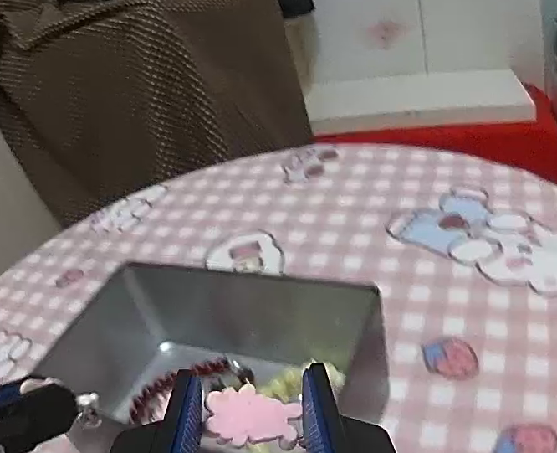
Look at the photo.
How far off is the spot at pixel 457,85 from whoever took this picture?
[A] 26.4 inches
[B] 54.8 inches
[B] 54.8 inches
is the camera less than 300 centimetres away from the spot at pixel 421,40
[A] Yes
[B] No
[A] Yes
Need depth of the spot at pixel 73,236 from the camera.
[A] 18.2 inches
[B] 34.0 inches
[A] 18.2 inches
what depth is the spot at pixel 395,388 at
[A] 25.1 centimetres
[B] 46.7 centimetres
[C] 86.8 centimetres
[A] 25.1 centimetres
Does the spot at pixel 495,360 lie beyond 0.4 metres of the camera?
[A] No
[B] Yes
[A] No
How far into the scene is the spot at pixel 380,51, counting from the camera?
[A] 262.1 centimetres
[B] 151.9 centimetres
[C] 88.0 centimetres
[B] 151.9 centimetres
